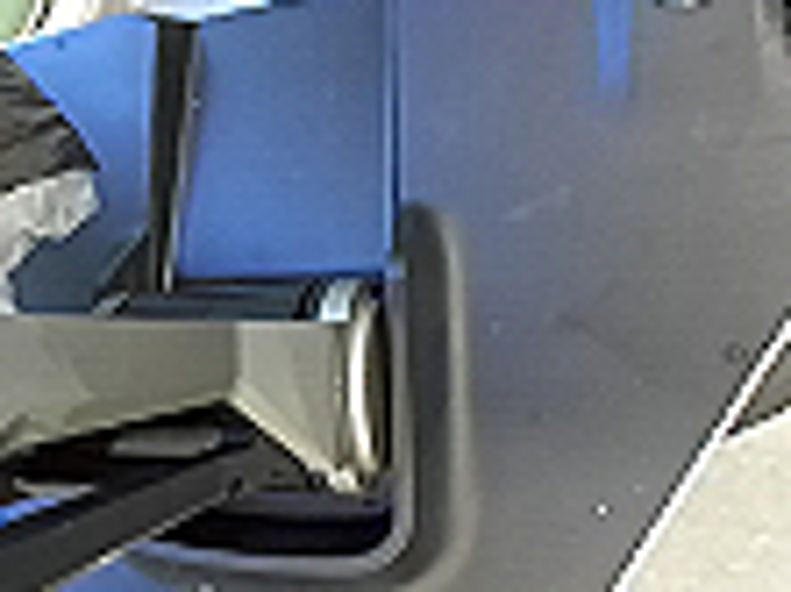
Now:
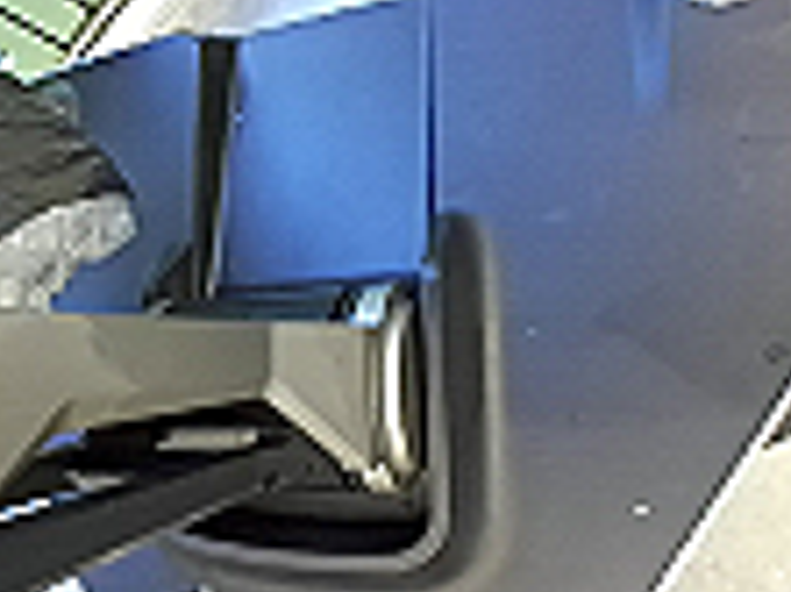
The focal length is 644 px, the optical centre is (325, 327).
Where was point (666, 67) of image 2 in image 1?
[627, 66]
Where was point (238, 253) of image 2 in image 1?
[196, 243]
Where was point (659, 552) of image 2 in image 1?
[617, 552]
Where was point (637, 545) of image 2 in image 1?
[597, 545]
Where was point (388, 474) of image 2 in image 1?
[352, 474]
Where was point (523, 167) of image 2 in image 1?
[487, 164]
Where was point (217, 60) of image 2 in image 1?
[174, 42]
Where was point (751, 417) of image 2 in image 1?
[708, 414]
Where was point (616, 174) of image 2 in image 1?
[578, 172]
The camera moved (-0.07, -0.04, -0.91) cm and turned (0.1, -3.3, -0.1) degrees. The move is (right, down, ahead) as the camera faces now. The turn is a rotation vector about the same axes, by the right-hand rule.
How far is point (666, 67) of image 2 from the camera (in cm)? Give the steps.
In image 1: (627, 66)
Lens distortion: small
Corrected for the turn = (627, 66) rotated by (-0.1, 3.3, 0.1) degrees = (674, 60)
Shift in x = 674 - 666 = 8 px, too small to triangulate
Estimated depth ≈ 37.0 cm
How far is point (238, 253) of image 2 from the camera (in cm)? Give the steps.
In image 1: (196, 243)
Lens distortion: small
Corrected for the turn = (196, 243) rotated by (-0.1, 3.3, 0.1) degrees = (234, 245)
Shift in y = 245 - 253 = -8 px, too small to triangulate
Estimated depth ≈ 50.6 cm
